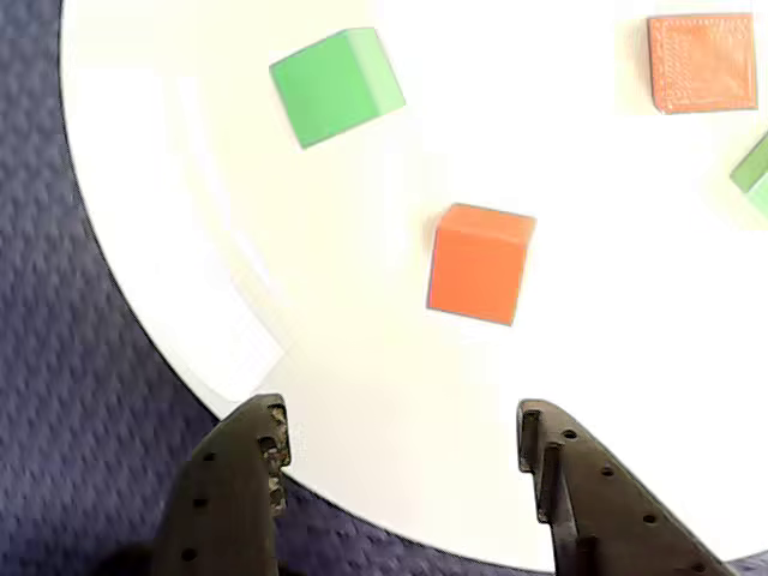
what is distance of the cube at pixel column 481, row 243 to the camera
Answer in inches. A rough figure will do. 6
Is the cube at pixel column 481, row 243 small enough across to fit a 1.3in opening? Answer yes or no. Yes.
